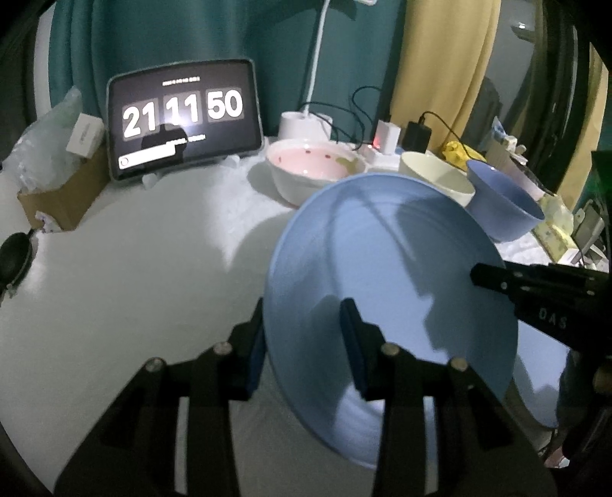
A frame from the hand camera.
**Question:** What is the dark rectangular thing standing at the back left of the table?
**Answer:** A screen showing a clock

**Question:** How far off is the tablet near 183,119 from the plate near 390,306, in millimetres? Roughly is fine. Reply in plain English.
**Answer:** They're about 351 millimetres apart.

**Question:** closest to cam between the cream bowl near 436,176 and the tablet near 183,119? Reply in plain English.
**Answer:** It's the tablet.

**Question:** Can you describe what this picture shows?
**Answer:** Black gripper jaws are at a large round blue dish over a white-covered table, with several bowls, a screen displaying the time and teal and yellow curtains behind.

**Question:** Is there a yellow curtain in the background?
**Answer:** Yes, on the right side

